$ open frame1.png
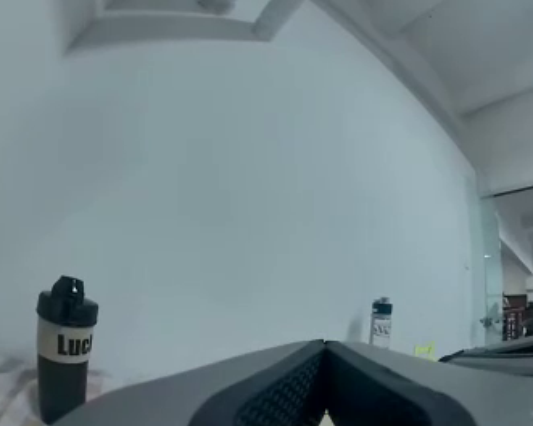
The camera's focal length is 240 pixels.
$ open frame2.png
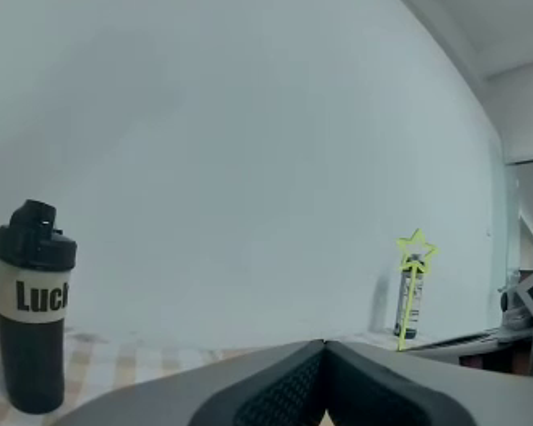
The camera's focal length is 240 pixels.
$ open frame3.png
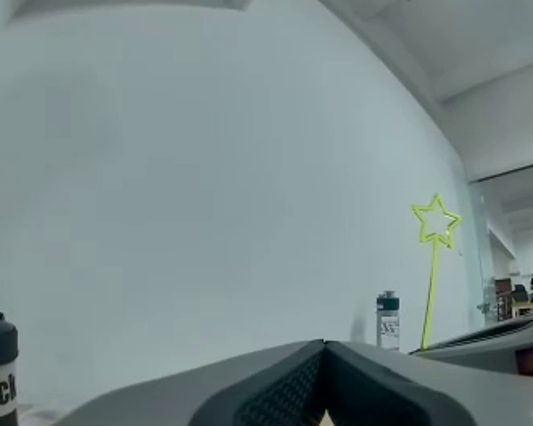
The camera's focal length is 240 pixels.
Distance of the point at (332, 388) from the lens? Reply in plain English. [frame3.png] That's 8.6 centimetres.
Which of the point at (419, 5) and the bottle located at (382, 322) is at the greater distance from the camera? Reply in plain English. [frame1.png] The more distant is the point at (419, 5).
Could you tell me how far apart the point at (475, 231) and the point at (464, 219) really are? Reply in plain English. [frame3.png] Best guess: 29.4 centimetres.
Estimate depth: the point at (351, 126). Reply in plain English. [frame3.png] Depth: 89.9 centimetres.
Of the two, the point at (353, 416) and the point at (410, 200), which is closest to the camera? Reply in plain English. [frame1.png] The point at (353, 416) is in front.
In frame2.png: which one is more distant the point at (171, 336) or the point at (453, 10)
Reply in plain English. The point at (453, 10).
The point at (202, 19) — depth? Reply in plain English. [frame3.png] Close to 62.3 centimetres.
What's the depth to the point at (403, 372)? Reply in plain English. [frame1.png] The camera is 6.2 centimetres from the point at (403, 372).
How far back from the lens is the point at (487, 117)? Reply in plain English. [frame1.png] Approximately 204.1 centimetres.
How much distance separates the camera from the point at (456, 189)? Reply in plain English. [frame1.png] Close to 147.0 centimetres.
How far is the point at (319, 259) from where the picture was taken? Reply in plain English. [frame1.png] Roughly 76.9 centimetres.
